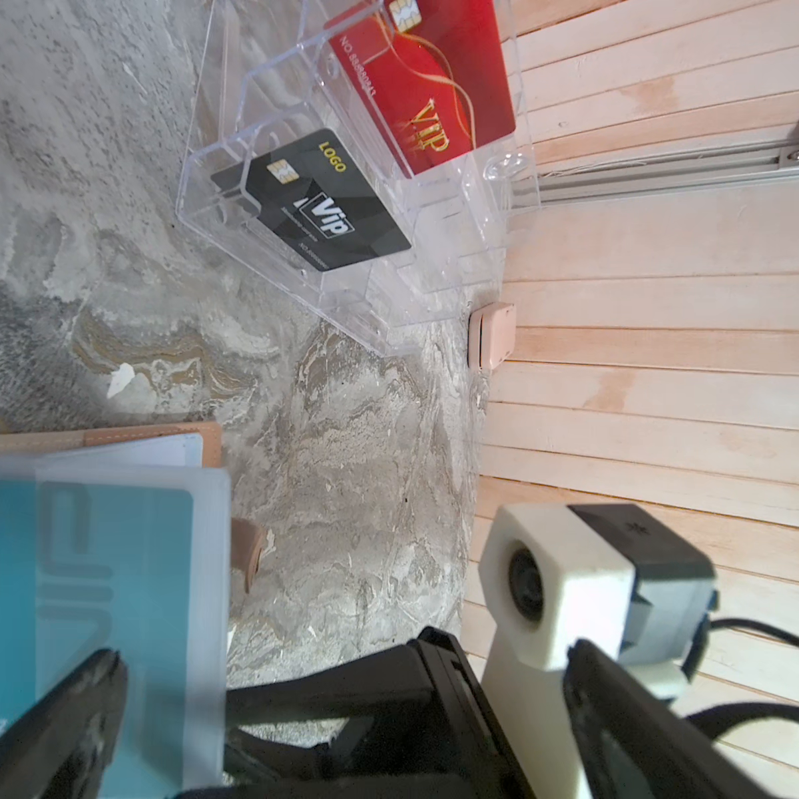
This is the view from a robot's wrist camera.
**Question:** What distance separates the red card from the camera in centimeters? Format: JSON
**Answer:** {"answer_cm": 17.7}

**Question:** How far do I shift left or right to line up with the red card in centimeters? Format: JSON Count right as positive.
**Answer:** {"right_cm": 3.6}

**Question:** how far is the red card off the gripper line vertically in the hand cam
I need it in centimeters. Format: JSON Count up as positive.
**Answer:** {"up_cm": 11.6}

